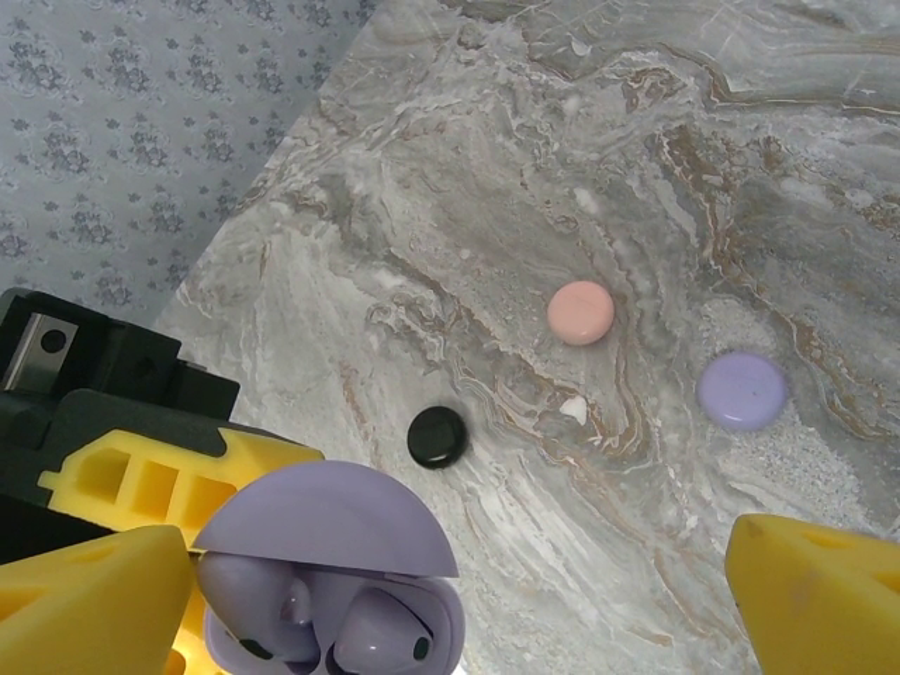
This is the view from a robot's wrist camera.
> If I nudge the purple disc at (741, 390) closer to the pink round disc at (580, 312), which way does it travel in the photo, left or right?
Left.
> If a vertical crop line were drawn between the pink round disc at (580, 312) and the purple disc at (741, 390), which side, right or left, should you keep to retain the purple disc at (741, 390)?
Right.
